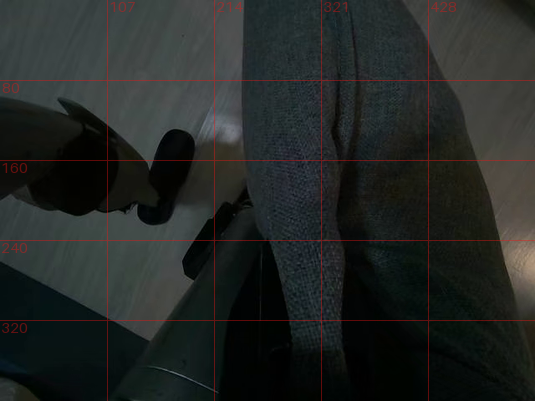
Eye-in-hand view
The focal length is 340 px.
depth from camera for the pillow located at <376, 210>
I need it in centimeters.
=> 10.4 centimetres
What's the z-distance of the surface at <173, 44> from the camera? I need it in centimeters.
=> 62.8 centimetres
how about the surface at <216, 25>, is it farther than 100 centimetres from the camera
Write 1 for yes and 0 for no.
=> 0
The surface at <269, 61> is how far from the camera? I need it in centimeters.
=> 10.1 centimetres
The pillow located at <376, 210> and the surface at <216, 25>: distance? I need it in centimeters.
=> 61.4 centimetres
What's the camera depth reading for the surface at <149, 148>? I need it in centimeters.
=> 65.4 centimetres
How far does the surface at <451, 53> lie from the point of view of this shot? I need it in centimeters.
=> 58.8 centimetres
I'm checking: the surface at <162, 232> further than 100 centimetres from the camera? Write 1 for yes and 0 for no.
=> 0
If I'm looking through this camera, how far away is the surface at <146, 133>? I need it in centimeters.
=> 65.2 centimetres
